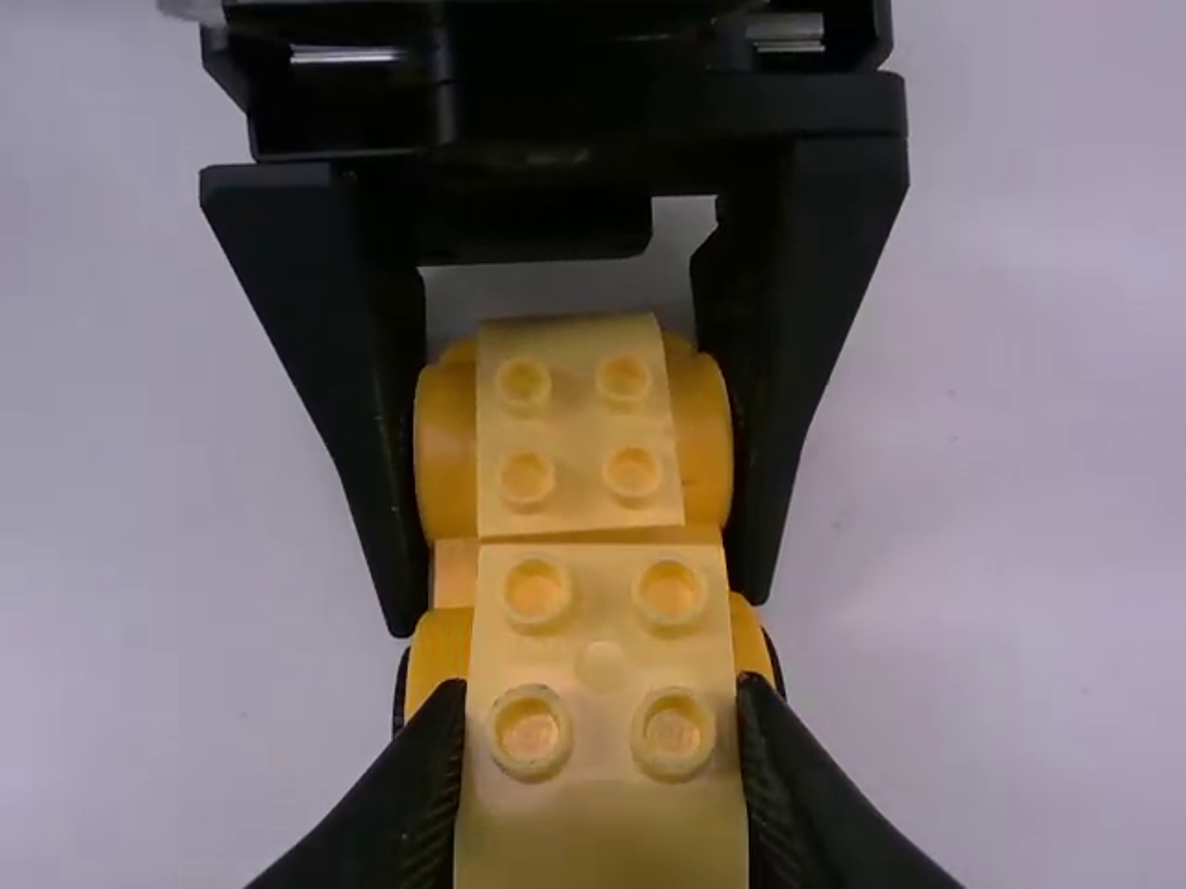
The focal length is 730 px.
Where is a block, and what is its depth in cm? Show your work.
Location: (603, 778)
Edges: (467, 715), (734, 715)
Apparent size = 734 - 467 = 267 px
True size ≈ 3.1 cm
Distance from the camera = focal length × true size / apparent size = 730 × 3.1 / 267 = 8.5 cm
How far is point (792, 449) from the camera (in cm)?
12.1
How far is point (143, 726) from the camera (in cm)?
13.5
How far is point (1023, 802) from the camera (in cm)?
13.0
